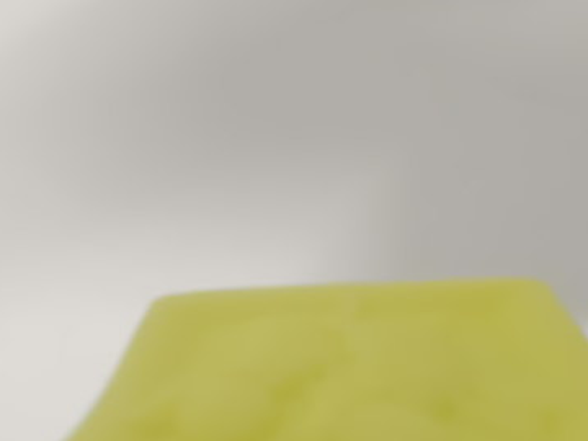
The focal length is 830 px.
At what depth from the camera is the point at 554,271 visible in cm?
17.7

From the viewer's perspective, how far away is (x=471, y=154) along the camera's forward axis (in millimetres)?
174

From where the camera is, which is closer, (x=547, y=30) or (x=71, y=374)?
(x=547, y=30)

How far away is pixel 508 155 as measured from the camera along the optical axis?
17.3cm

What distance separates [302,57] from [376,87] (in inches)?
0.64

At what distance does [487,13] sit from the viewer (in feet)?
0.548

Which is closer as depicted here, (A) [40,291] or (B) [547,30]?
(B) [547,30]

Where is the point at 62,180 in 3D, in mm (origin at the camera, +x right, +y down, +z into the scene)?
(-49, -8, 184)

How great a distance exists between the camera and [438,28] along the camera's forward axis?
169 millimetres

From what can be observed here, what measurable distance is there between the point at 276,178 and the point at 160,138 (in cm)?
2.6

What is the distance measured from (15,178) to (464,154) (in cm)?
9.6

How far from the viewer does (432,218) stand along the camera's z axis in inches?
6.99

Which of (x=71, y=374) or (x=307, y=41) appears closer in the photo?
(x=307, y=41)

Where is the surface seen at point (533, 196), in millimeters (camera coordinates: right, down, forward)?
(51, -5, 174)

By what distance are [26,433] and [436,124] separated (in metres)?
0.119

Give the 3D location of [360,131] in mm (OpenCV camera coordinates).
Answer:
(14, -19, 175)

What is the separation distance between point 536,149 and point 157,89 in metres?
0.080

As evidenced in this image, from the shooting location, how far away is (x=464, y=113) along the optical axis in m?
0.172

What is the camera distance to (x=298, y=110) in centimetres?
17.5

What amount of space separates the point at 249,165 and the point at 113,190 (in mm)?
30

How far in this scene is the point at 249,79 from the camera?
6.89 inches
